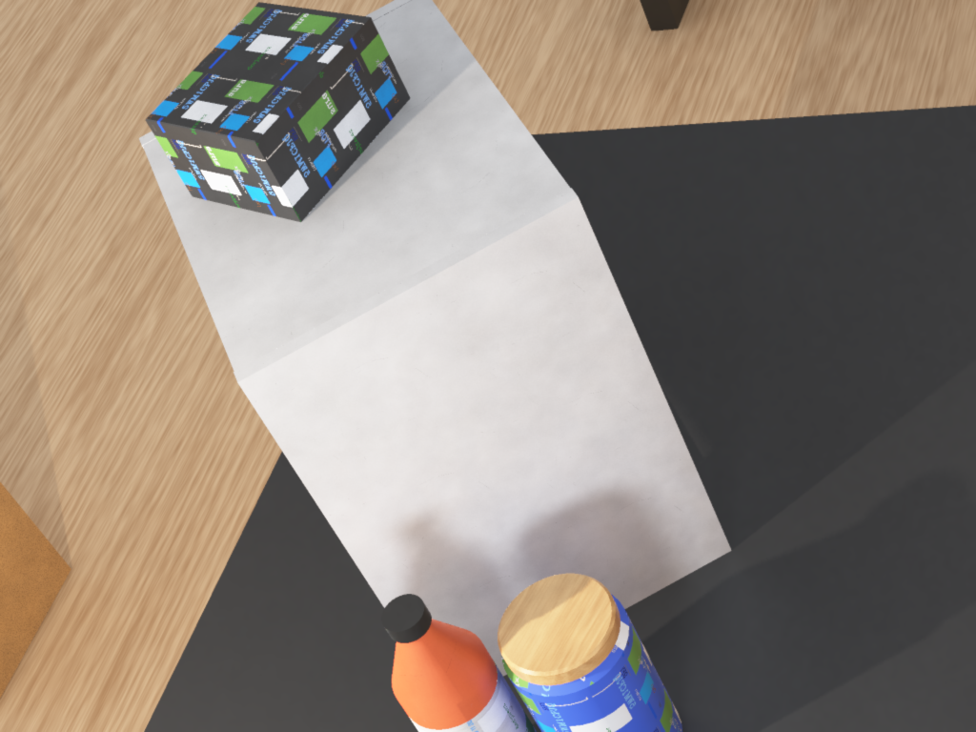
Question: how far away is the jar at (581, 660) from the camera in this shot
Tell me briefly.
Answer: About 123cm from the camera.

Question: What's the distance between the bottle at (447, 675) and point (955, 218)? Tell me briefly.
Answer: Looks like 64cm.

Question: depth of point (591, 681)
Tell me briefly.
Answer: Looks like 124cm.

